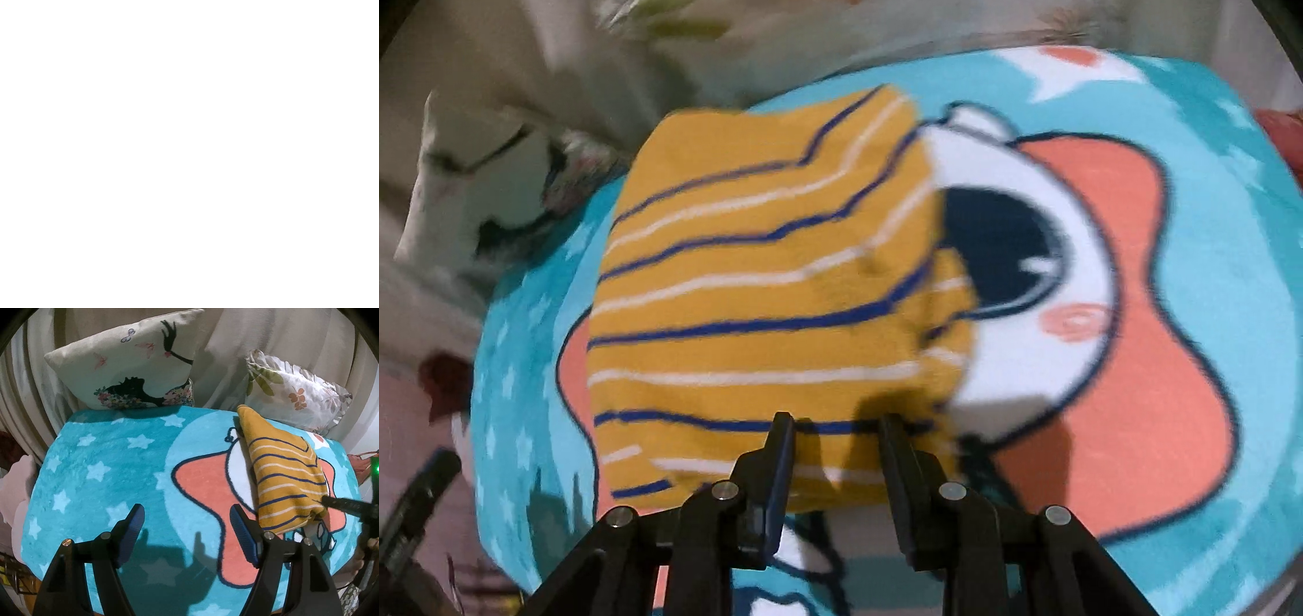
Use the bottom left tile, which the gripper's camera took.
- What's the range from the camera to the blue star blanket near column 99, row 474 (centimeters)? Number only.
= 25.2
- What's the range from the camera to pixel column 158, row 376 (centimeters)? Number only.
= 26.0
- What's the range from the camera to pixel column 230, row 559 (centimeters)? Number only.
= 18.7
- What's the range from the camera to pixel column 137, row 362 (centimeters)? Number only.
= 21.2
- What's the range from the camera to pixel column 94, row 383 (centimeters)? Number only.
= 23.8
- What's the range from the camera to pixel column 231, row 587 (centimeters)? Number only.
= 15.9
